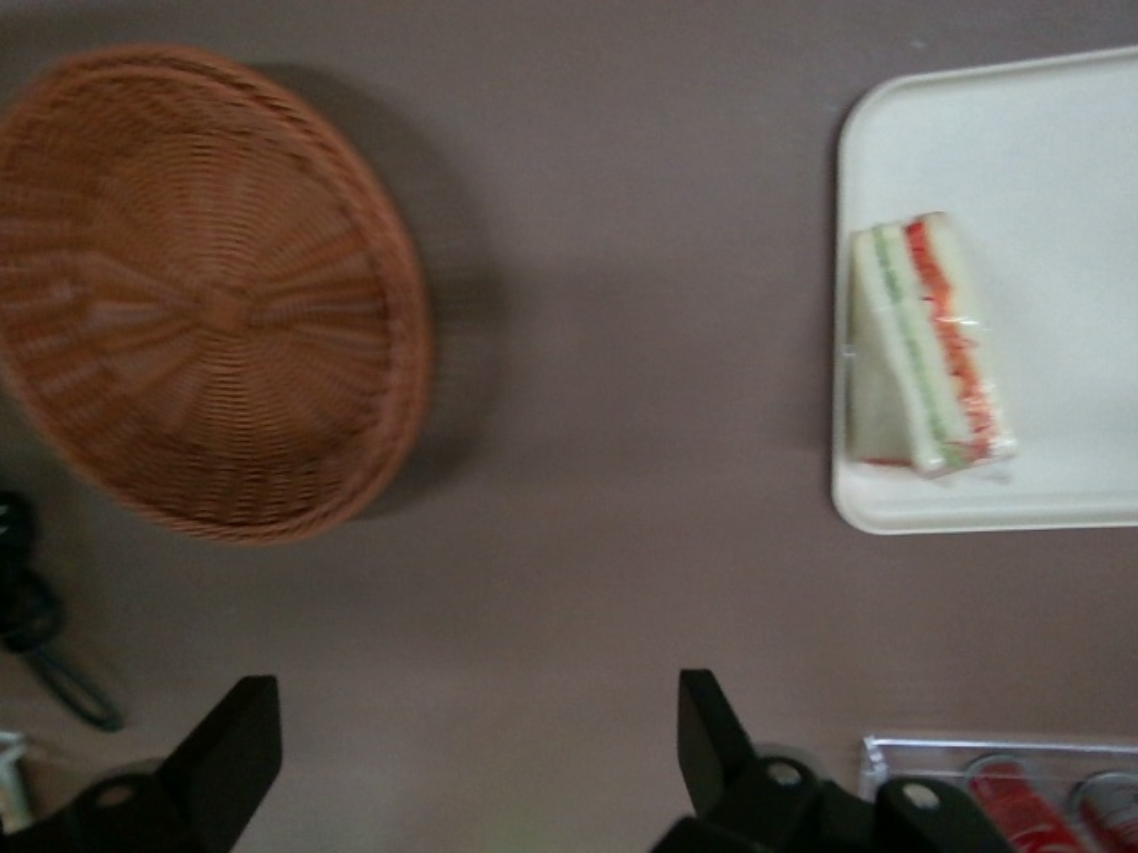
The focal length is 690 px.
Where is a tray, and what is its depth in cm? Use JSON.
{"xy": [1021, 150], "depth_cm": 36.4}
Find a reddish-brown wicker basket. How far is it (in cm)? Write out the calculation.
Pixel: (216, 318)
Edges: (215, 57), (215, 537)
Apparent span = 537 - 57 = 480 px
True span: about 28.7 cm
Depth = focal length * true span / apparent span = 690 * 28.7 / 480 = 41.3 cm
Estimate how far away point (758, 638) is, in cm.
49.1
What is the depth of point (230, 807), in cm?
12.4
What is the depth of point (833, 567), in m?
0.463
